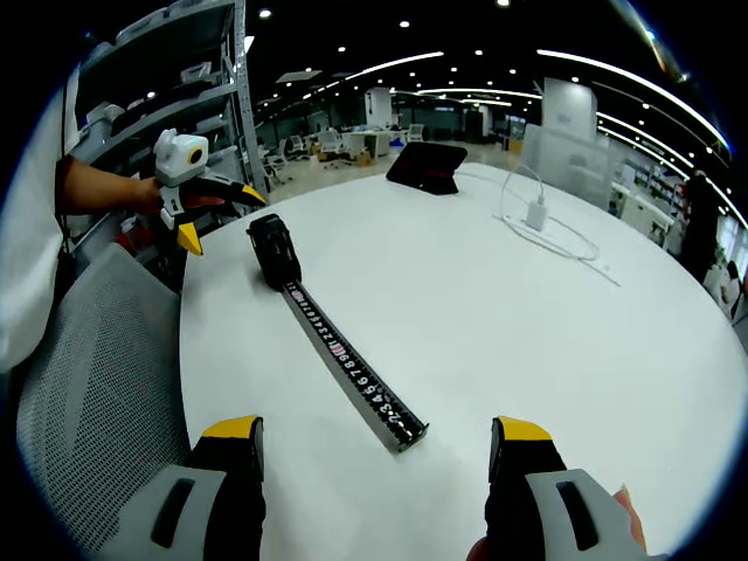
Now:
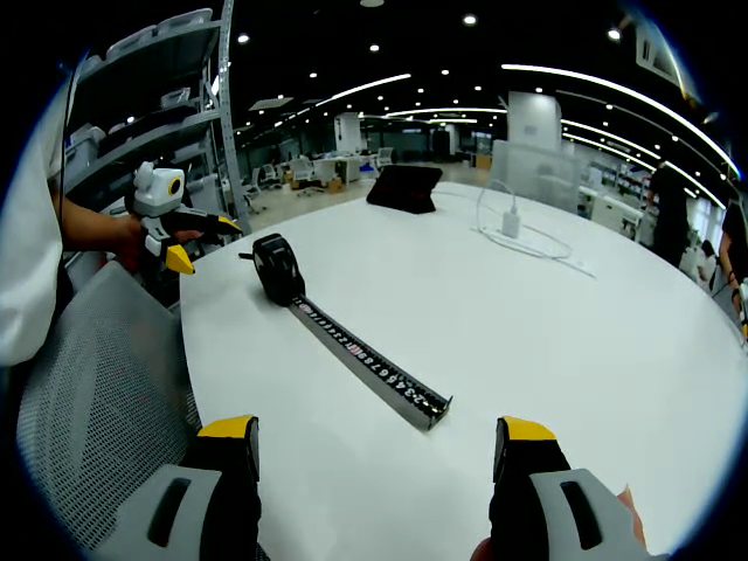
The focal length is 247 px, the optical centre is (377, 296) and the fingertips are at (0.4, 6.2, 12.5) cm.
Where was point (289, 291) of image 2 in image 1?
[282, 276]
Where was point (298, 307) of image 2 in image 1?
[290, 294]
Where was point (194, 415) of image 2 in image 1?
[180, 404]
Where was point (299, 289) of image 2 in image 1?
[295, 273]
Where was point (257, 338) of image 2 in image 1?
[248, 325]
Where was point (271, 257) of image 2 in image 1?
[265, 240]
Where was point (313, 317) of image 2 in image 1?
[303, 306]
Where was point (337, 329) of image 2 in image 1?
[324, 322]
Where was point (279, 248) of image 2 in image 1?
[274, 230]
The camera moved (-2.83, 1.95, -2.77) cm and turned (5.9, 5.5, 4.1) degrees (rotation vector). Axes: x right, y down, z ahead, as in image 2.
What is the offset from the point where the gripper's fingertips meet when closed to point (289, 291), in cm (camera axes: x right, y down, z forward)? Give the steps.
Match in image 1: (282, 276)
Lens distortion: small
Corrected for the turn = (282, 276) rotated by (-5.9, -5.5, -4.1) degrees = (254, 309)
Parallax in x = 254 - 289 = -35 px
Pixels from centre = 254 - 377 = -123 px
Depth = (focal length × move right - pixels from centre × move ahead) / parallax = (247 × (-2.83) - (-123) × (-2.77)) / (-35) = (-699.01 - 340.71) / (-35) = -1039.72 / (-35) = 29.7 cm
Right of the camera ≈ -11.1 cm
Down from the camera ≈ -0.6 cm
From the fingertips = (right, down, depth) - fingertips = (-11.1, -0.6, 29.7) - (0.4, 6.2, 12.5) = (-11.5, -6.8, 17.2) cm
Between the fingers? no
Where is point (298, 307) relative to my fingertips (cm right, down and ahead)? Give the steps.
Match in image 1: (290, 294)
Lens distortion: small
Corrected for the turn = (290, 294) rotated by (-5.9, -5.5, -4.1) degrees = (263, 327)
Parallax in x = 263 - 298 = -35 px
Pixels from centre = 263 - 377 = -114 px
Depth = (focal length × move right - pixels from centre × move ahead) / parallax = (247 × (-2.83) - (-114) × (-2.77)) / (-35) = (-699.01 - 315.78) / (-35) = -1014.79 / (-35) = 29.0 cm
Right of the camera ≈ -9.7 cm
Down from the camera ≈ 1.4 cm
From the fingertips = (right, down, depth) - fingertips = (-9.7, 1.4, 29.0) - (0.4, 6.2, 12.5) = (-10.1, -4.8, 16.5) cm
Between the fingers? no
